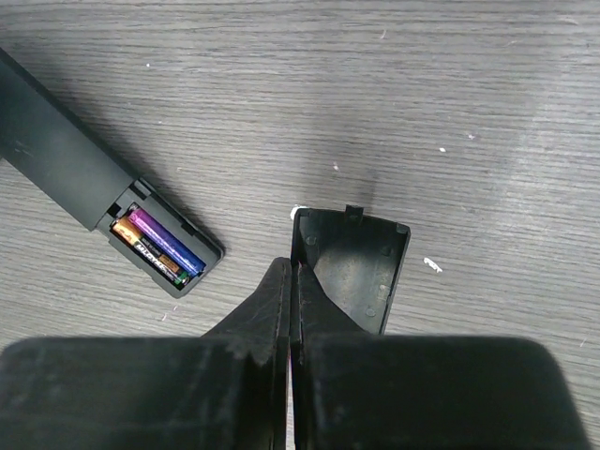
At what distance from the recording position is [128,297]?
0.233 metres

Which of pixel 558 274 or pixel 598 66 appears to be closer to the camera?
pixel 598 66

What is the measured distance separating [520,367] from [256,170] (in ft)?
0.543

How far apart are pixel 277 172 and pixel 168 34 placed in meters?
0.079

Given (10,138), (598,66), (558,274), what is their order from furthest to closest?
1. (10,138)
2. (558,274)
3. (598,66)

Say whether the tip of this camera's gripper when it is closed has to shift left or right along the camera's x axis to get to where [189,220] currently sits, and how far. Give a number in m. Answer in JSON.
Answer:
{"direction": "left", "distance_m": 0.052}

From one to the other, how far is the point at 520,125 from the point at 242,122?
11.6 cm

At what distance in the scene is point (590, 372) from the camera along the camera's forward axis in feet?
0.584

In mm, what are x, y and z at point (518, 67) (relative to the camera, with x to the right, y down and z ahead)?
(82, -59, 151)

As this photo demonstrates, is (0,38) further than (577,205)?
Yes

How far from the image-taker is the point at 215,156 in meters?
0.193

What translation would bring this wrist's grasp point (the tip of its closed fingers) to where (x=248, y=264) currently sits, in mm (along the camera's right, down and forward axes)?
(-23, 3, 56)

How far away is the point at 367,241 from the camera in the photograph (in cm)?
13.5

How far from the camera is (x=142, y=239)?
0.653 feet

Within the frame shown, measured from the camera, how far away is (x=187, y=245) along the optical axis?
0.197 metres

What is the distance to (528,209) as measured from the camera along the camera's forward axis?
165 millimetres

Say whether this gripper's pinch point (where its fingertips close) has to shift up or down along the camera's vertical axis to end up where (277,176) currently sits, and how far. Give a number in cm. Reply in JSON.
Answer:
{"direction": "up", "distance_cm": 4.0}

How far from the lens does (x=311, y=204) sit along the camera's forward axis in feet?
0.616

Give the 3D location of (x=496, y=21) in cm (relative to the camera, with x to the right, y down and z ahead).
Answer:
(7.2, -7.5, 14.8)

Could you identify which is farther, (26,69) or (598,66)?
(26,69)

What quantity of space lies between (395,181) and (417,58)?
5.0 cm

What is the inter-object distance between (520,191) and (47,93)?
0.217 m

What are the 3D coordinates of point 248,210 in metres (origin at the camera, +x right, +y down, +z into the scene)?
(-0.025, -0.007, 0.197)

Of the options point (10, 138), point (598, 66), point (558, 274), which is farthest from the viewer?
point (10, 138)

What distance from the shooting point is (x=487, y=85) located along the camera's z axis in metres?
0.155

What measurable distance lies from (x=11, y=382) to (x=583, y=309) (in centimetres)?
20.1

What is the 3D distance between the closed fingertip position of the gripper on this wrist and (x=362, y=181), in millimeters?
56
